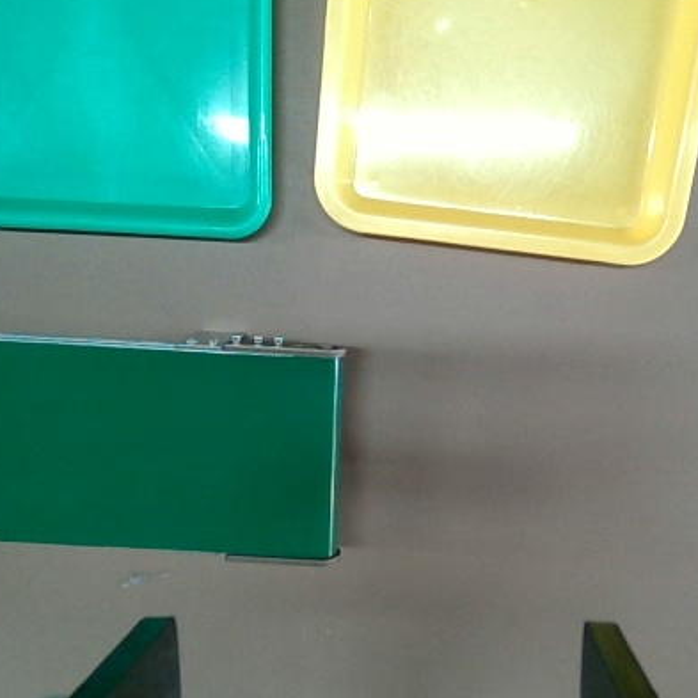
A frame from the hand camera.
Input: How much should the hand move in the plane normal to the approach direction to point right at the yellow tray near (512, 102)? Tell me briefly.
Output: Move 0.072 m to the right and 0.226 m up.
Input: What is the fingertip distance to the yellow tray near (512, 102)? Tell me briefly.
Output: 0.430 m away.
